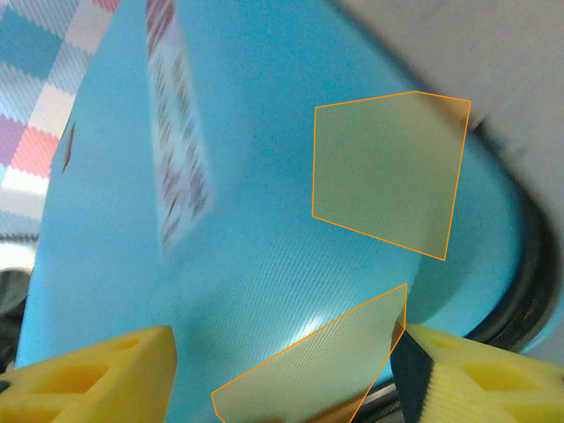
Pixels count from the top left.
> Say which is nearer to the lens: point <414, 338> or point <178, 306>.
Point <414, 338>.
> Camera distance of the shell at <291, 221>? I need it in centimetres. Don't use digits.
Ten centimetres.
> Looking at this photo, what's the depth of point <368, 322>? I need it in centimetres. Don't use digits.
Ten centimetres.
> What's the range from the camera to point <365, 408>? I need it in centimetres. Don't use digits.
Eleven centimetres.
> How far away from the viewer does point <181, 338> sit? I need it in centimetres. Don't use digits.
Eleven centimetres.
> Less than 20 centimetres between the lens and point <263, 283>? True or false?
True.
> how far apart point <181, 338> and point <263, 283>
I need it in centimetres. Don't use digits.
Three centimetres.
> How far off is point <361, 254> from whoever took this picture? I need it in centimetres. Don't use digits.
Nine centimetres.
